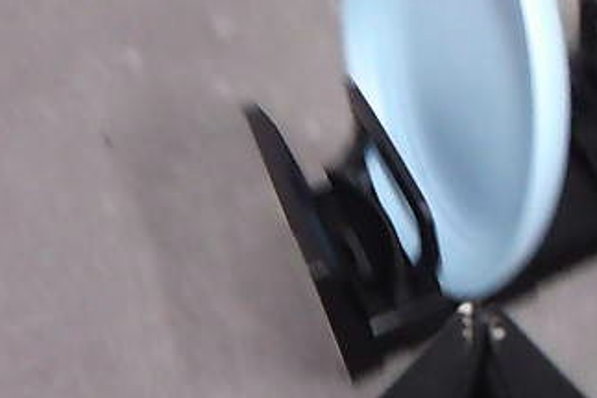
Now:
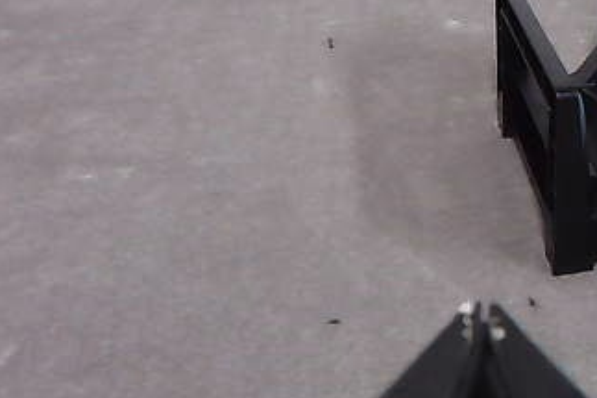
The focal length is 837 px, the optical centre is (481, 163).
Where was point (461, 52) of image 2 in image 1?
[236, 127]
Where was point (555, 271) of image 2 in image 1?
[353, 378]
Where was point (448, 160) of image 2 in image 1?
[245, 270]
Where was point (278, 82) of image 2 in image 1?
[67, 208]
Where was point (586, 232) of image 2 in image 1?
[369, 346]
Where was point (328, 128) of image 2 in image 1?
[128, 258]
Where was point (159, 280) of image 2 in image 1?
out of view
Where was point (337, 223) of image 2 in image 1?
[158, 372]
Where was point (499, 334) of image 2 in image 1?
on the gripper
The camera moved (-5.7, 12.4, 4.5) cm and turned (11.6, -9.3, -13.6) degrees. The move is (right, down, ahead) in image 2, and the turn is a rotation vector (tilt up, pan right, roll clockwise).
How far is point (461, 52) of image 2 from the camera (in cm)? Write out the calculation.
Same point in image 1: (236, 127)
Lens distortion: small
Corrected for the turn = (236, 127) rotated by (-11.6, 9.3, 13.6) degrees = (371, 255)
Disparity in y = 255 - 52 = 203 px
Pixels from centre = 255 - 163 = 92 px
Depth = (focal length * move down - pixels from centre * move ahead) / disparity = (837 * 12.4 - 92 * 4.5) / 203 = (10378.8 - 414) / 203 = 9964.8 / 203 = 49.1 cm
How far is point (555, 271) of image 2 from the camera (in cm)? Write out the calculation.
Same point in image 1: (353, 378)
Lens distortion: small
Corrected for the turn = (353, 378) rotated by (-11.6, 9.3, 13.6) degrees = (415, 541)
Disparity in y = 541 - 271 = 270 px
Pixels from centre = 541 - 163 = 378 px
Depth = (focal length * move down - pixels from centre * move ahead) / disparity = (837 * 12.4 - 378 * 4.5) / 270 = (10378.8 - 1701) / 270 = 8677.8 / 270 = 32.1 cm
